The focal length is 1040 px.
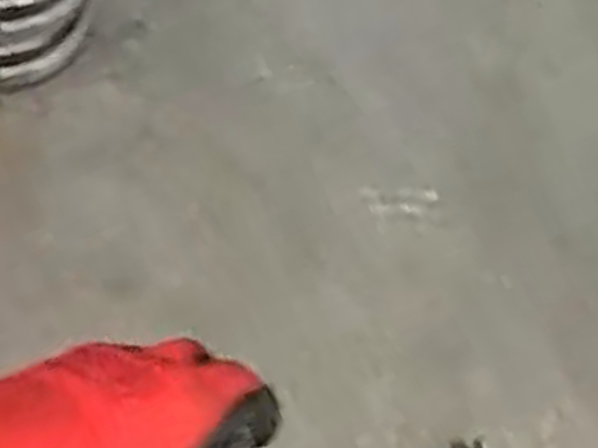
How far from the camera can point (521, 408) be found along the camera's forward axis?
51.6 cm

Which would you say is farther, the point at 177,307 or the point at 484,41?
the point at 484,41

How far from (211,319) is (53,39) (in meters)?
0.16

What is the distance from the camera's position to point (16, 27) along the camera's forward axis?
1.590 feet

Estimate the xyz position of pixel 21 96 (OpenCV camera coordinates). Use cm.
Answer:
(-14.4, -6.6, 53.0)

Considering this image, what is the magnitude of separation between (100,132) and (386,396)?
0.19 metres

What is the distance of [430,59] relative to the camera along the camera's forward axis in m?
0.56

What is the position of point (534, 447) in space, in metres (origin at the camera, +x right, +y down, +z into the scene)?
(0.109, 0.104, 0.511)

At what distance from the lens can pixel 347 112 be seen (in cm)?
54.8

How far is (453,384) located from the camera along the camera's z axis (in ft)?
1.69

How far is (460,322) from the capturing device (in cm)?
52.6

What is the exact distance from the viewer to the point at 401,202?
53.8 centimetres

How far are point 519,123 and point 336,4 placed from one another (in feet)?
0.38

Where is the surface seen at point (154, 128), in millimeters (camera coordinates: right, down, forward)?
(-75, -49, 534)

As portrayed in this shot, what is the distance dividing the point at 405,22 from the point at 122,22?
151mm

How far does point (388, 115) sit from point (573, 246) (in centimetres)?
11.3

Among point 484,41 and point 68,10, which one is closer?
point 68,10

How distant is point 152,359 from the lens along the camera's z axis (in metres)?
0.37

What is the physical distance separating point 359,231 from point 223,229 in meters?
0.07

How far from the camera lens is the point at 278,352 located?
506 mm
